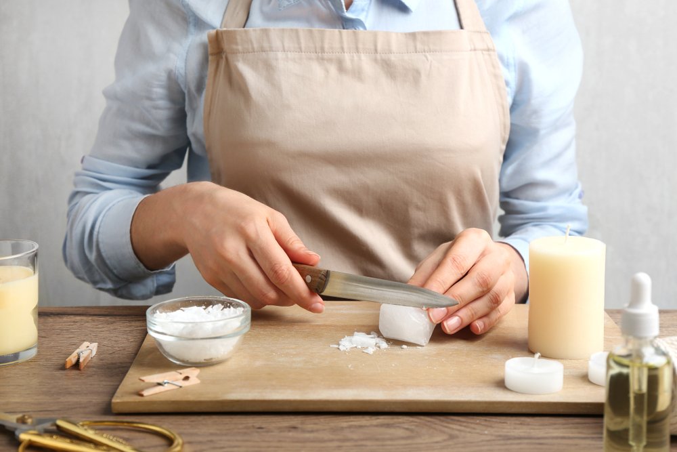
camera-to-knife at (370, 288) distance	112.0 cm
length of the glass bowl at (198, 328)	9.3 cm
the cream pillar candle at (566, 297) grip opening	7.0 cm
